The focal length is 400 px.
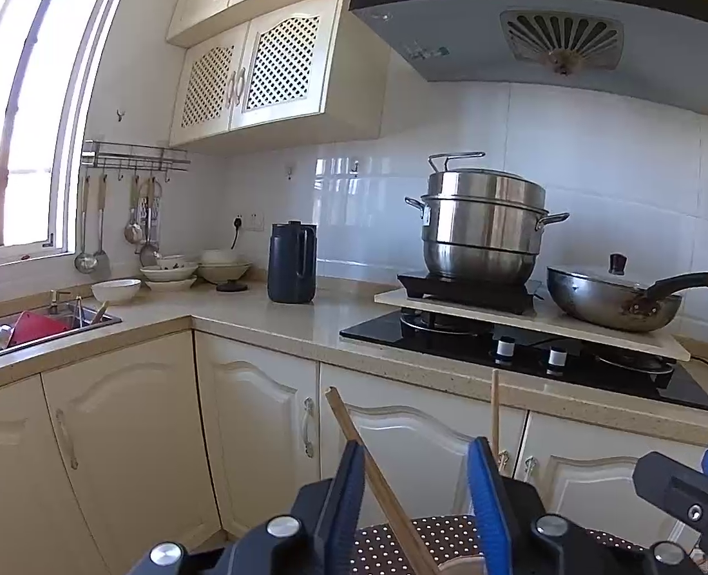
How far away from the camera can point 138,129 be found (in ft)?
4.150

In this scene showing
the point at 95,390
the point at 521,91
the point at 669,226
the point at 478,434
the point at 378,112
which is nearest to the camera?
the point at 478,434

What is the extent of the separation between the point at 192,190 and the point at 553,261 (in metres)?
1.377

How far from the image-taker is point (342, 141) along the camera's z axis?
4.482ft

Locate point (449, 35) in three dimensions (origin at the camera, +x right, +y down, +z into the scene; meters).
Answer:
(0.209, -0.658, 0.847)

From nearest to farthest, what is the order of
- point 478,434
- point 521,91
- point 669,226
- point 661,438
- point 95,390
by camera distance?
point 661,438
point 478,434
point 95,390
point 669,226
point 521,91

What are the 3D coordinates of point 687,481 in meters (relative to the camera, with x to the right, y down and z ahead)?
(0.131, 0.073, 0.101)

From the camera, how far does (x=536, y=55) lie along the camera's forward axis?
2.789ft

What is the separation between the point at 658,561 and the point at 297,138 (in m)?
1.443

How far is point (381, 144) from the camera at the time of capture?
51.35 inches

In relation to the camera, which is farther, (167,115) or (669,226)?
(167,115)

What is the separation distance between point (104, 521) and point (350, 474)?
39.33 inches

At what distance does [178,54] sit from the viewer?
1314mm

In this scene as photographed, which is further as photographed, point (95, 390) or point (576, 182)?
point (576, 182)

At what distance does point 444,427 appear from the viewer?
25.77 inches

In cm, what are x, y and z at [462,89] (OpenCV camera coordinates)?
(32.1, -65.4, 113.8)

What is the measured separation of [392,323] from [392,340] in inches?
5.28

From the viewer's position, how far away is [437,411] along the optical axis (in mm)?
658

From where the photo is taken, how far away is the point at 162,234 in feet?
4.722

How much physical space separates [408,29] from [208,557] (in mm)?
1057

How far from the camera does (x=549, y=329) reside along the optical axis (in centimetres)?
66.1

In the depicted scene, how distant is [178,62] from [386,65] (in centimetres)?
85.0

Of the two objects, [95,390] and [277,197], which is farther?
[277,197]
